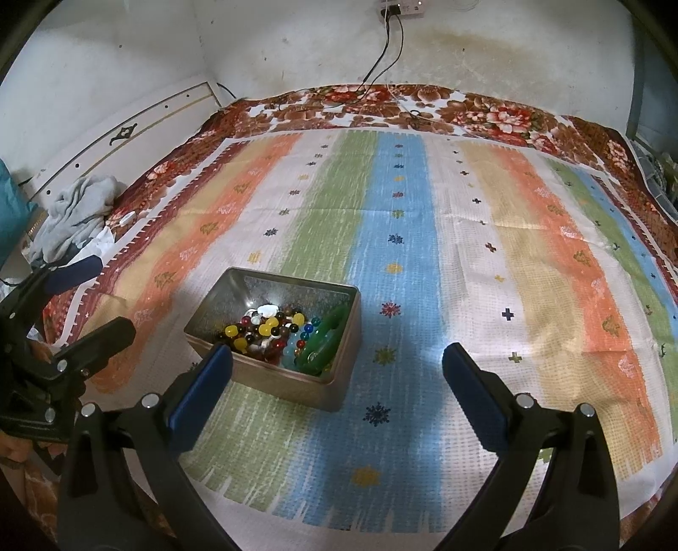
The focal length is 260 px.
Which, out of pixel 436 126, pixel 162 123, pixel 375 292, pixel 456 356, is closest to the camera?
pixel 456 356

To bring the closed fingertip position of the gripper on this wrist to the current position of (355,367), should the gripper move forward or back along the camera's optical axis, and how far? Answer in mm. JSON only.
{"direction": "forward", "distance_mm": 110}

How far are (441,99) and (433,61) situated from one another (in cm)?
21.0

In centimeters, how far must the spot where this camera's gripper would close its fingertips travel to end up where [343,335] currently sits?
6.0

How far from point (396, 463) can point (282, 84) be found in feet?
4.54

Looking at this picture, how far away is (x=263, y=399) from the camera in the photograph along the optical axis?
22.0 centimetres

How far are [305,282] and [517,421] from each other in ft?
0.68

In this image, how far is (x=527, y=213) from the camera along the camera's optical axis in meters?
0.38

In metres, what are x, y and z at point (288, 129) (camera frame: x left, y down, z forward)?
(0.167, -0.477, 0.756)

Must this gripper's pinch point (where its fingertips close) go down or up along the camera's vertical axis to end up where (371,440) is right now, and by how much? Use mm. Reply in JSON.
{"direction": "down", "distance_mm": 102}

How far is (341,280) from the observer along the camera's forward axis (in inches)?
12.54

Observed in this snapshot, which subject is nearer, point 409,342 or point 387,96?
point 409,342

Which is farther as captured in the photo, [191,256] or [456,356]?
[191,256]

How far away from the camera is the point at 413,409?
0.653 ft

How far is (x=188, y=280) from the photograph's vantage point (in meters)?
0.34

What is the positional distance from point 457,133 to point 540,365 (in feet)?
2.36

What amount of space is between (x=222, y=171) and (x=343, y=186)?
0.36 meters

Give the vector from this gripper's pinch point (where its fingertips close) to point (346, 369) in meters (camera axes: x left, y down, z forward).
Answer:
(-0.005, 0.043, 0.079)

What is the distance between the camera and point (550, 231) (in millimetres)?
340

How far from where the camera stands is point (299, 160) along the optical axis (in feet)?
1.88

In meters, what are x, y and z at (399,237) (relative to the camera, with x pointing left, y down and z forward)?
(-0.085, -0.051, 0.360)

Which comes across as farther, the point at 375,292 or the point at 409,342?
the point at 375,292

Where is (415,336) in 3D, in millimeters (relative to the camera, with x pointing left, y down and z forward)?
(-78, 64, 252)

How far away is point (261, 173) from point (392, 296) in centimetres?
43.1

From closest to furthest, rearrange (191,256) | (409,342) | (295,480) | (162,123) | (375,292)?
1. (295,480)
2. (409,342)
3. (375,292)
4. (191,256)
5. (162,123)

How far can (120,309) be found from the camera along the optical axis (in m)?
0.30

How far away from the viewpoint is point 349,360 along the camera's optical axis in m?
0.21
